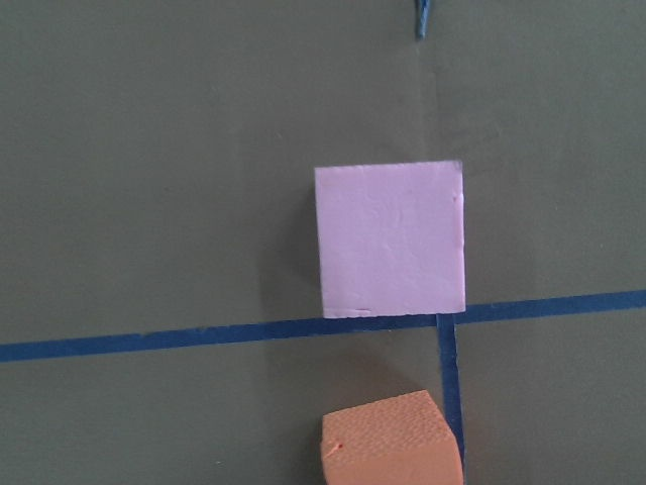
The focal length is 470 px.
How far away from the viewer does point <312, 45> sit? Use centimetres. Number only.
=> 25.0
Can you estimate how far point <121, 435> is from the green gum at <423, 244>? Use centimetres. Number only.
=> Not visible
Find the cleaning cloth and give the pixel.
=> Not in this picture
Find a pink block and give the pixel.
=> <390, 238>
